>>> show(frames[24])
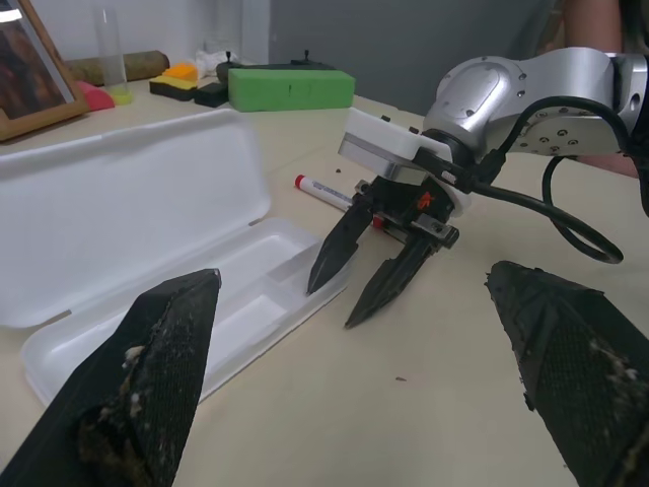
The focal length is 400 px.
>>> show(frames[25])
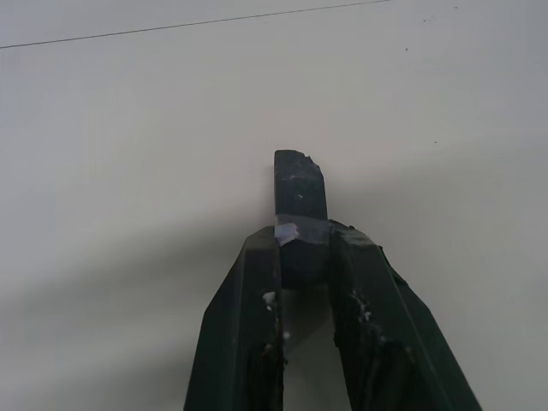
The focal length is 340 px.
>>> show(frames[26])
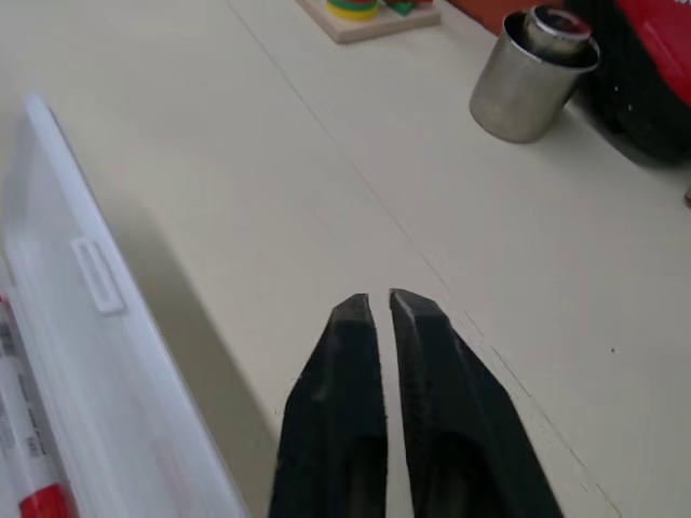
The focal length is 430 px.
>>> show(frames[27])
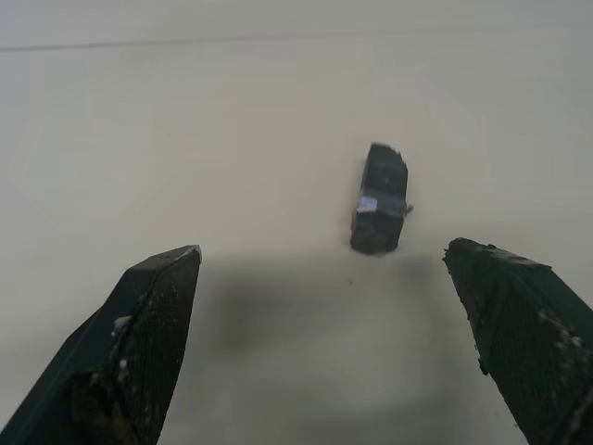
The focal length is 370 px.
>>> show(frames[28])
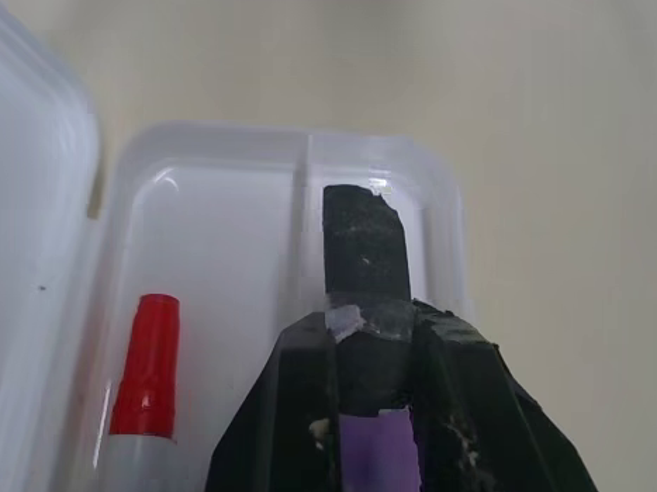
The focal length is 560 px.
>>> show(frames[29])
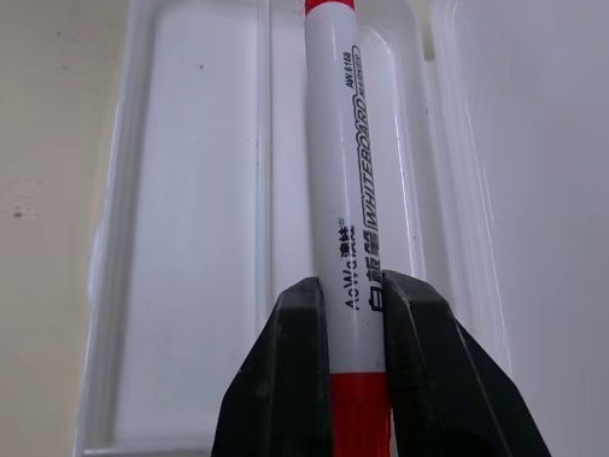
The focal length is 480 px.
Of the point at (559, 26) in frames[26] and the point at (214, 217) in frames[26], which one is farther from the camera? the point at (559, 26) in frames[26]
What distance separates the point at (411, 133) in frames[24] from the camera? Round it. 21cm
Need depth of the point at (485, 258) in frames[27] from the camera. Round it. 8cm
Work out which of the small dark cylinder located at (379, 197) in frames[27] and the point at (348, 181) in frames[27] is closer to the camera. the small dark cylinder located at (379, 197) in frames[27]
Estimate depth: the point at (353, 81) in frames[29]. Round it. 11cm
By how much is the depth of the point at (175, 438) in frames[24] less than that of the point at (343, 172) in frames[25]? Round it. 5cm
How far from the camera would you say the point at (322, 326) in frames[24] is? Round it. 26cm
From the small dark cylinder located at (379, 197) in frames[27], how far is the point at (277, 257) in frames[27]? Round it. 4cm
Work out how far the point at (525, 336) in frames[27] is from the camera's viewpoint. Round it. 7cm
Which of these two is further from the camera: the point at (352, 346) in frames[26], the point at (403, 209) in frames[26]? the point at (403, 209) in frames[26]
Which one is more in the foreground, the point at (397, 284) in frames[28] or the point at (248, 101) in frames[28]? the point at (397, 284) in frames[28]
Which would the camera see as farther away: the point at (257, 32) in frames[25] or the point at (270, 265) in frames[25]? the point at (257, 32) in frames[25]
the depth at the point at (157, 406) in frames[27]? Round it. 7cm
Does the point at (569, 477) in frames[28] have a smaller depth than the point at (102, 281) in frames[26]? yes
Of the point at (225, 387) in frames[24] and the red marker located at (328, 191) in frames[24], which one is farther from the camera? the red marker located at (328, 191) in frames[24]
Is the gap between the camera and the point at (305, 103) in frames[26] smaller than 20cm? no
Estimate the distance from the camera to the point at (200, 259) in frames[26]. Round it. 24cm
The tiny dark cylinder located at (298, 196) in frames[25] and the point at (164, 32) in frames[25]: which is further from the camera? the point at (164, 32) in frames[25]
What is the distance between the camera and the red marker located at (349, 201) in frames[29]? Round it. 10cm
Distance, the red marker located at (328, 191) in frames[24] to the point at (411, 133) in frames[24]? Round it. 19cm
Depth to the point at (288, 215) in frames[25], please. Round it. 9cm
